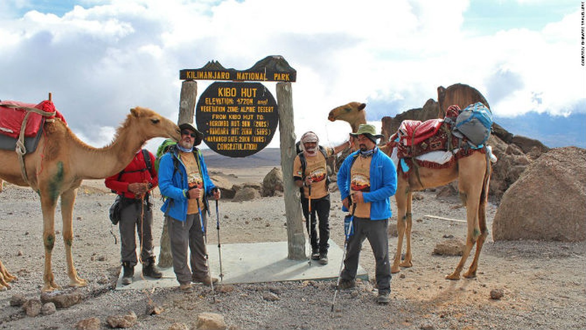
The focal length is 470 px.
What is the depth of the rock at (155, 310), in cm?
562.9
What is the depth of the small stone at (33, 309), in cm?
569.9
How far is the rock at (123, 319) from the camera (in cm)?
525.0
